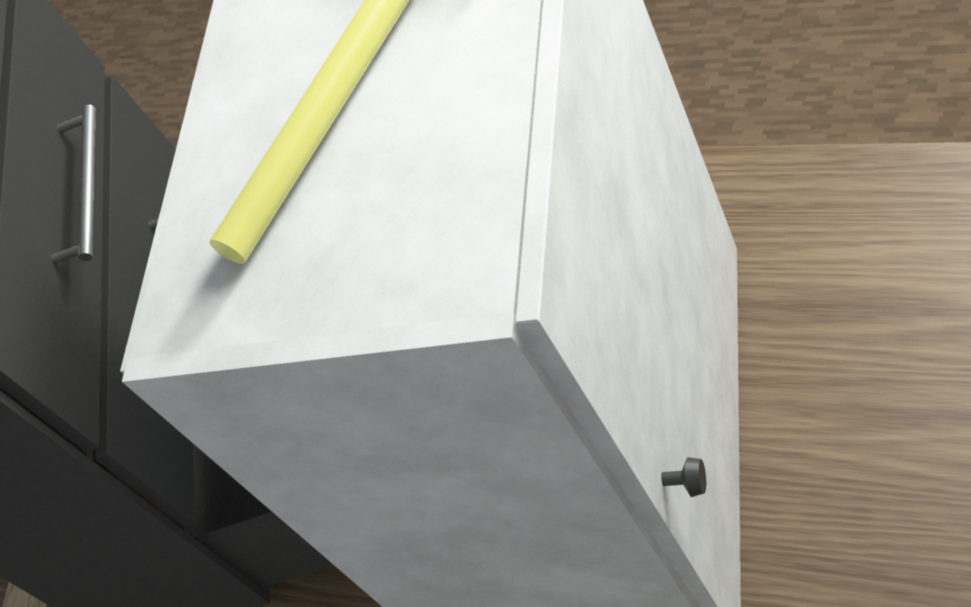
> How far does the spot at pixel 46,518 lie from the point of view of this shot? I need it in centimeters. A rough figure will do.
About 117cm.
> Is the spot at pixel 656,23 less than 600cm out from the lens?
Yes.
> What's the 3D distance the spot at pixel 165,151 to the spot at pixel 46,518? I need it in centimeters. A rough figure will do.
About 44cm.
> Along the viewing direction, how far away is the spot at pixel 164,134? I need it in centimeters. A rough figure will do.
About 323cm.
